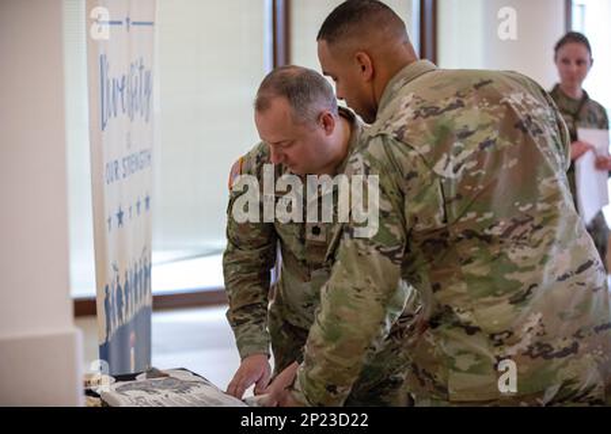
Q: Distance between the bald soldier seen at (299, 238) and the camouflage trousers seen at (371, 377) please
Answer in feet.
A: 1.1 ft
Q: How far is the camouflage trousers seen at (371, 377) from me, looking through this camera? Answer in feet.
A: 10.5 ft
